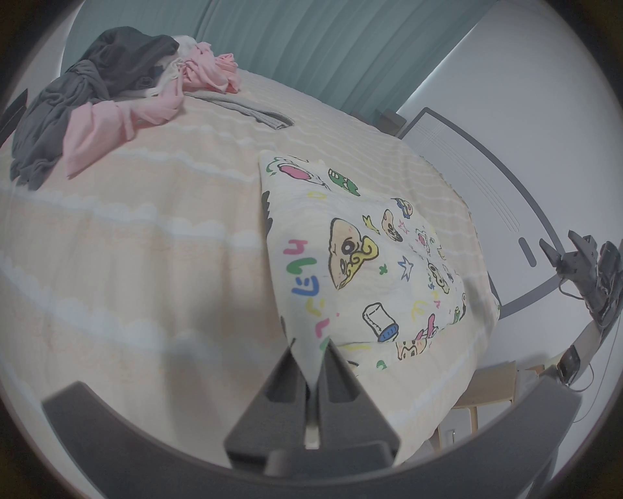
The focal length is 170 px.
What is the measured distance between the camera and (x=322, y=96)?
3.494 feet

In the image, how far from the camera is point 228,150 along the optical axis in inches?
6.63

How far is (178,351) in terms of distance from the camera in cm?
6.6

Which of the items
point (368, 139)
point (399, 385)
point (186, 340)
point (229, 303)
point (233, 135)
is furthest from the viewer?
point (368, 139)

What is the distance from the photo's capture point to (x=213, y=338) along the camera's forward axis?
0.260ft

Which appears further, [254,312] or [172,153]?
[172,153]

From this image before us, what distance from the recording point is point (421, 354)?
5.82 inches

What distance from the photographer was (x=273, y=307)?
0.352 ft

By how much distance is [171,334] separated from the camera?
6.9 cm

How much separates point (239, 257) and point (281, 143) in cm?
21.2

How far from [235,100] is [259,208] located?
0.295 m

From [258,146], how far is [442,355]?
376 mm

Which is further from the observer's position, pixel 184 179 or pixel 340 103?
pixel 340 103

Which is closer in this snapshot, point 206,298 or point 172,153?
point 206,298

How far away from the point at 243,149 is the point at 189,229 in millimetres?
133

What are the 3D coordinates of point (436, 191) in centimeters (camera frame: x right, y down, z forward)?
(50.3, -22.9, 55.6)

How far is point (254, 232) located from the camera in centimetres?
13.0

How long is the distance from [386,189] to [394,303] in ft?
1.081

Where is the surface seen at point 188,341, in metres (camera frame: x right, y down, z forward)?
(-0.066, 0.050, 0.072)

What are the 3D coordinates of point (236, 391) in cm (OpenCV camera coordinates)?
(-4.0, 7.7, 6.9)

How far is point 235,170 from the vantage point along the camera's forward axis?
0.157m

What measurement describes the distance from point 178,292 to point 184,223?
2.05 inches

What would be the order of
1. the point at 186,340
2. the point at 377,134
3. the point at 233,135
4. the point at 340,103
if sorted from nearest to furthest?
the point at 186,340, the point at 233,135, the point at 377,134, the point at 340,103
